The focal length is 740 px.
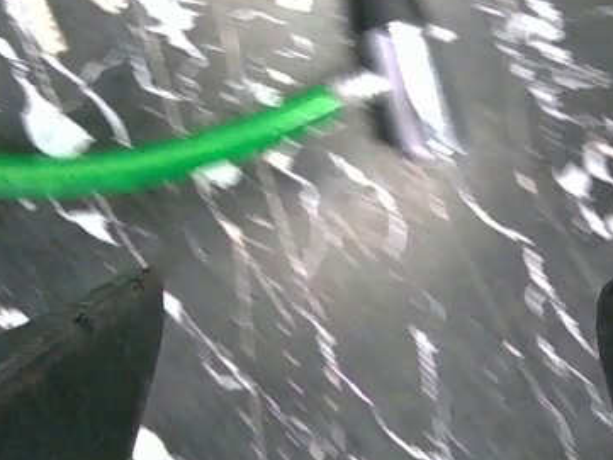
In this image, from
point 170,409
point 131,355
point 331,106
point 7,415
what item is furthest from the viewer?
point 170,409

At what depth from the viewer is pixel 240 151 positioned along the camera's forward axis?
22.1 cm

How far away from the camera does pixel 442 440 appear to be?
0.273 m

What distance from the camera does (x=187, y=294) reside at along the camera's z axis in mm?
240

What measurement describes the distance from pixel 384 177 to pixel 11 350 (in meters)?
0.155

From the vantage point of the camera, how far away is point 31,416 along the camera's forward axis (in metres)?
0.101

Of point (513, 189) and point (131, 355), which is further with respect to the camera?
point (513, 189)

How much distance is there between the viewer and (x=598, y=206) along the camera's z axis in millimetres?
260

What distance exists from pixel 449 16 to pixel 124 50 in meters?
0.100

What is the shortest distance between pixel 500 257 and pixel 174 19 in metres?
0.135

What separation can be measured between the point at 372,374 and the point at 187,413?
0.064 m

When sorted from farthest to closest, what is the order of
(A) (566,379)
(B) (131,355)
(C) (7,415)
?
(A) (566,379) > (B) (131,355) > (C) (7,415)

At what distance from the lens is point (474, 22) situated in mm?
233

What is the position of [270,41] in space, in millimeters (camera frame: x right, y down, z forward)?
(-10, -57, 224)

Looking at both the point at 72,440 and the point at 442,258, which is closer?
the point at 72,440

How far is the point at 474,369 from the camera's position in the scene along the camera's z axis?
0.267 meters

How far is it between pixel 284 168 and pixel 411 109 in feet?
0.149

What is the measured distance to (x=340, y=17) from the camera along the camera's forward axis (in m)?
0.225

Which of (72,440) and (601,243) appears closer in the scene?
(72,440)

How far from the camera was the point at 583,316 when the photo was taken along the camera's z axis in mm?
270

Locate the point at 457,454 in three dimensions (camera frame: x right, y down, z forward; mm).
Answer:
(58, 84, 275)

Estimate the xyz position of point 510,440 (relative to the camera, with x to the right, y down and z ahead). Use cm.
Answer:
(7.9, 8.1, 27.9)

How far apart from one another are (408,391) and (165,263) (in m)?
0.098
